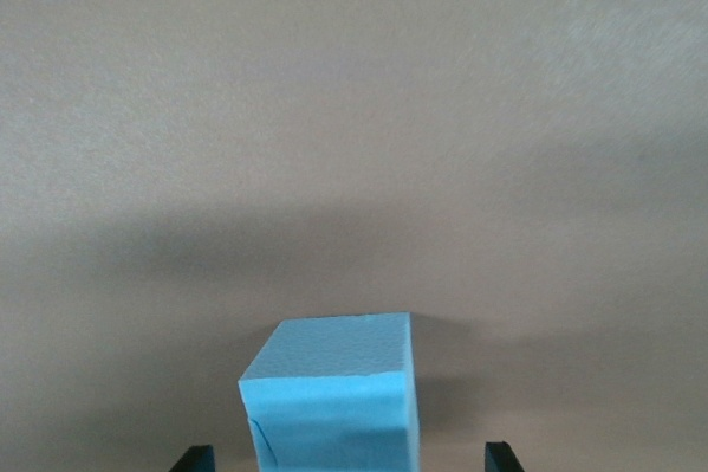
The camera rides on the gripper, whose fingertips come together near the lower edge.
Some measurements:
how far is the blue block near 336,418 off the gripper centerline, left or right?
About 4 millimetres to the left, I think.

What's the depth of the blue block near 336,418 in this frame?
146 millimetres.

